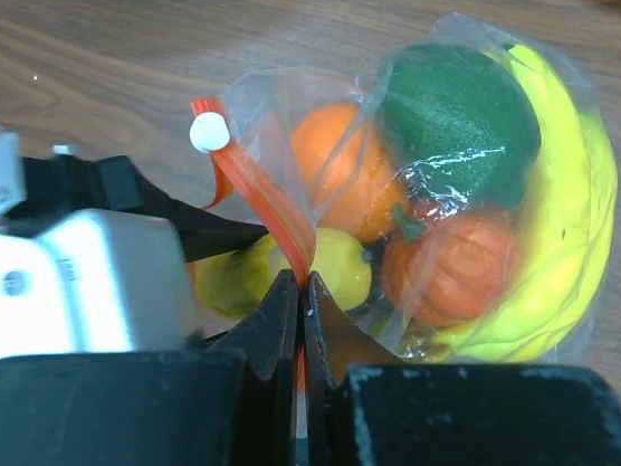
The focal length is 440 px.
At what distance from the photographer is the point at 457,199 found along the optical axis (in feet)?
0.726

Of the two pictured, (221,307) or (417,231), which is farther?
(221,307)

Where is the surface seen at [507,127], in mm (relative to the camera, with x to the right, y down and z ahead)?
(100, -53, 223)

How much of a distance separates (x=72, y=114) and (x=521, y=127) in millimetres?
352

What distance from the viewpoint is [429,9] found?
0.294 meters

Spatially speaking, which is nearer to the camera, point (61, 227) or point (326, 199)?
point (61, 227)

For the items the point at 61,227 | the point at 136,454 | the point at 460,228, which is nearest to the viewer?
the point at 136,454

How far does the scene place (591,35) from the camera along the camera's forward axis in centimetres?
27.2

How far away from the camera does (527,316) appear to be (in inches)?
8.81

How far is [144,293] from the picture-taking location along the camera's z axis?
0.095 meters

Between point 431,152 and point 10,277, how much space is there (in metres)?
0.190

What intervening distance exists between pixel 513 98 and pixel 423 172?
0.203ft

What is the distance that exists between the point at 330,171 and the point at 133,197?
10.9cm

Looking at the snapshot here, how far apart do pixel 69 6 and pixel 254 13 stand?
0.558 ft

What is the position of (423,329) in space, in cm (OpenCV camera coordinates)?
(5.9, 5.0, 23.1)

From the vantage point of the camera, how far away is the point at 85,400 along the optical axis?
3.2cm

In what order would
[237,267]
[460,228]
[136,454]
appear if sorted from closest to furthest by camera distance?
[136,454] < [460,228] < [237,267]

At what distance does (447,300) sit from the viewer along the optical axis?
8.65 inches

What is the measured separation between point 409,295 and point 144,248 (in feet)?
0.516

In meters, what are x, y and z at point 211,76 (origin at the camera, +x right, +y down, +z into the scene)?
(-0.077, -0.122, 0.338)

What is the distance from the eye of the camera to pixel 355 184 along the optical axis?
0.760 feet

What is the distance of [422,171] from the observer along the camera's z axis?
22.3cm

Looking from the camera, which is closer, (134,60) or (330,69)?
(330,69)
